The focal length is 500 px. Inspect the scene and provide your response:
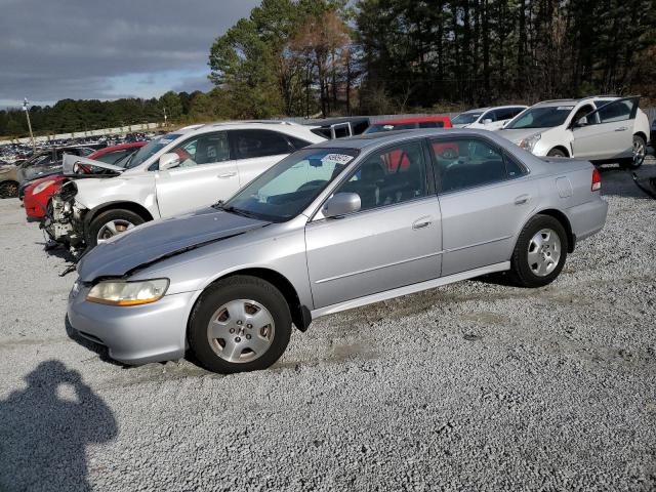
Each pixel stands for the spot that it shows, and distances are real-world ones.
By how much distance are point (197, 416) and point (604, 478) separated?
2251mm

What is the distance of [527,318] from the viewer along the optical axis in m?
4.18

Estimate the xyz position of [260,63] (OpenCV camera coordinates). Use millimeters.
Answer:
(-8199, -22343, 61094)

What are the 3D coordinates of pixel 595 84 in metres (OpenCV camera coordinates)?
(18.43, -11.14, 34.53)

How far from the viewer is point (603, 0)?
33.6m

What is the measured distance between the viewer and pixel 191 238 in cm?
372

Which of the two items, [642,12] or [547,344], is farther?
[642,12]

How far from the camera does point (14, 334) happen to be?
4715 mm

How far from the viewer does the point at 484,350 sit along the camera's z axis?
3695 millimetres

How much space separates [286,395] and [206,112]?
67.1 m

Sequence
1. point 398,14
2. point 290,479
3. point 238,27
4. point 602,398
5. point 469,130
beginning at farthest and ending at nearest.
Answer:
point 238,27 > point 398,14 > point 469,130 > point 602,398 > point 290,479

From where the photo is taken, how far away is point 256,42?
6038 cm

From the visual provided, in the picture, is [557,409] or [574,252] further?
[574,252]

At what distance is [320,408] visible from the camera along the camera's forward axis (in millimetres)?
3111

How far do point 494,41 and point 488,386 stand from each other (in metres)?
46.6

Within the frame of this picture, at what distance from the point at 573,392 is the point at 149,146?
6.92 m

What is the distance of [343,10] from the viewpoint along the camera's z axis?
63125 millimetres

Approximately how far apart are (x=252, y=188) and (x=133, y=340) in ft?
6.25

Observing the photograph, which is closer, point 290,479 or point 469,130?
point 290,479

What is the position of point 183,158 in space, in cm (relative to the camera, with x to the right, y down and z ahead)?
(-203, -124, 706)

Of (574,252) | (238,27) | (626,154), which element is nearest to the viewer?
(574,252)

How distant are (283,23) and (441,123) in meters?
59.2

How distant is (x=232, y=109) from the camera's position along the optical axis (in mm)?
62062
